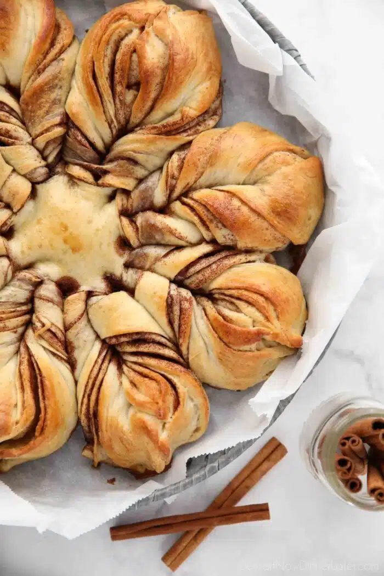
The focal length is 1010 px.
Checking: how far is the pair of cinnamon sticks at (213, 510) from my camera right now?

roughly 20.0 in

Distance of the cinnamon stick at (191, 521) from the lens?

roughly 19.9 in

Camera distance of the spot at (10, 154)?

roughly 18.1 in

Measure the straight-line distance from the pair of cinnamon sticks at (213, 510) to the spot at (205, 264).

roughly 5.3 in

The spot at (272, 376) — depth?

roughly 18.0 in

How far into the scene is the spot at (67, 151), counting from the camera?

roughly 18.7 in

